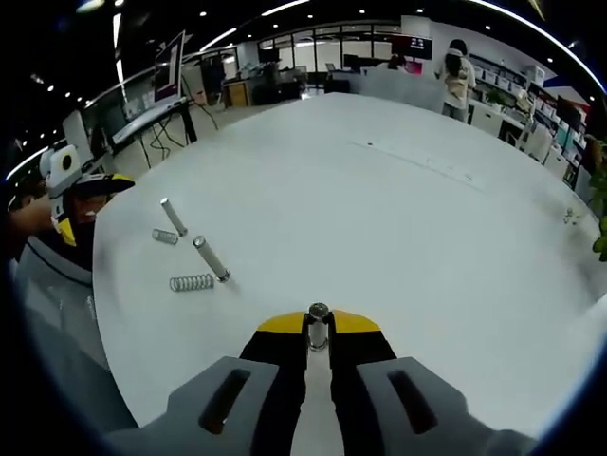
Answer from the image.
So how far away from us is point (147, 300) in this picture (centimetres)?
It's roughly 16.6 cm from the lens.
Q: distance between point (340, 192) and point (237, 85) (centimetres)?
Just about 524.0 cm.
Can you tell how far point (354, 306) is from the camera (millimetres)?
163 mm from the camera.
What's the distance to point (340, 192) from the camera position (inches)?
Close to 11.0 in.
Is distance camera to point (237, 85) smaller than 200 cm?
no
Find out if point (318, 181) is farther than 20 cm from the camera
yes
